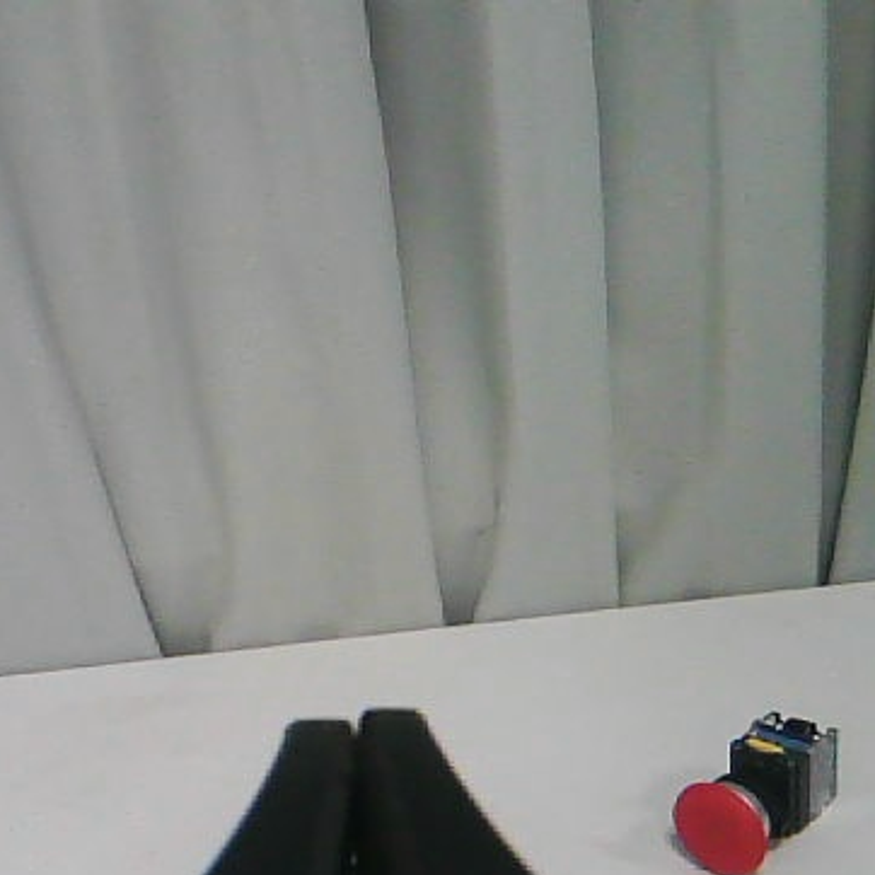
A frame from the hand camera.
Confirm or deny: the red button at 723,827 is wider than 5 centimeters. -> nope
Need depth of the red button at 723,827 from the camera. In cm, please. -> The red button at 723,827 appears at a camera distance of 47.5 centimeters.
